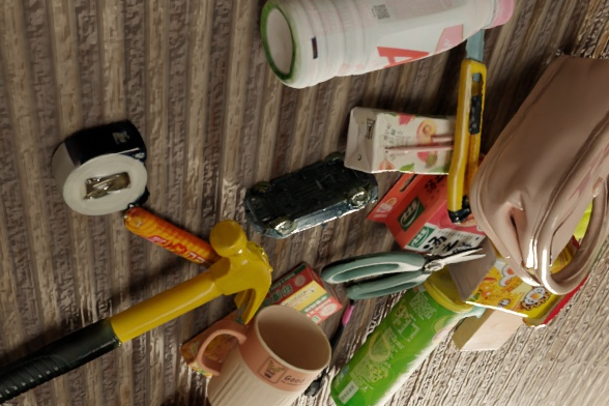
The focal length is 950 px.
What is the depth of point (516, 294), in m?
1.00
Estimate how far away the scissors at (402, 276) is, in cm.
98.5
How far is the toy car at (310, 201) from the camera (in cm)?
83.0
